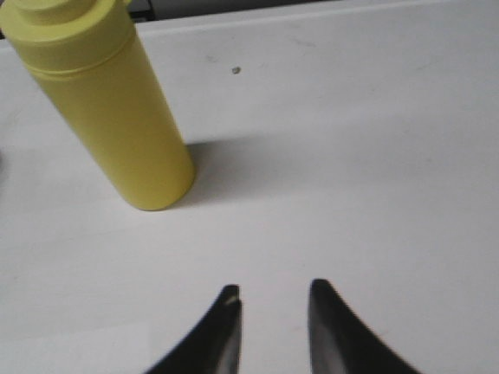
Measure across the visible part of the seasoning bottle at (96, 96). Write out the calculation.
Actual size ≈ 5.9 cm
Opposite edges: (64, 118), (149, 62)
Apparent size = √((149 − 64)² + (118 − 62)²) = 102 px
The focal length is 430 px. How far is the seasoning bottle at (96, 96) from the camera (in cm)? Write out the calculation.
Depth = focal length × actual size ÷ apparent size = 430 × 5.9 ÷ 102 = 24.9 cm
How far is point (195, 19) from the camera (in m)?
0.462
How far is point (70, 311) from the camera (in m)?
0.302
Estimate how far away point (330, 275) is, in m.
0.303
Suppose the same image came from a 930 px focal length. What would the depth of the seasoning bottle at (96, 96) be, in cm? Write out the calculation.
Depth = focal length × actual size ÷ apparent size = 930 × 5.9 ÷ 102 = 53.8 cm
